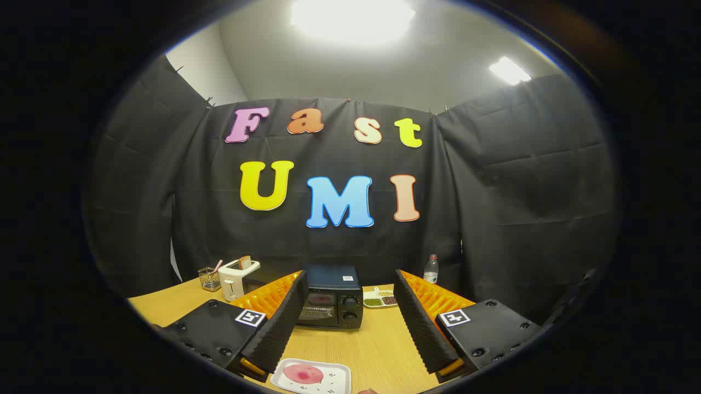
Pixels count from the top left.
### Would you say point 417,107 lies more than 250 centimetres from where the camera is? Return a boolean.
false

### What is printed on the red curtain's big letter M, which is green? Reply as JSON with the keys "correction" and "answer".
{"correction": "The curtain is black and the letter M is blue.", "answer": null}

### Does the toaster oven at 329,298 lie farther from the camera than the small divided dish at 379,299? Return a boolean.
false

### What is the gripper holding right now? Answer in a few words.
Nothing; its jaws are open

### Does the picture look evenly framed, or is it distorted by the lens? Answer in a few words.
Distorted by a fisheye lens

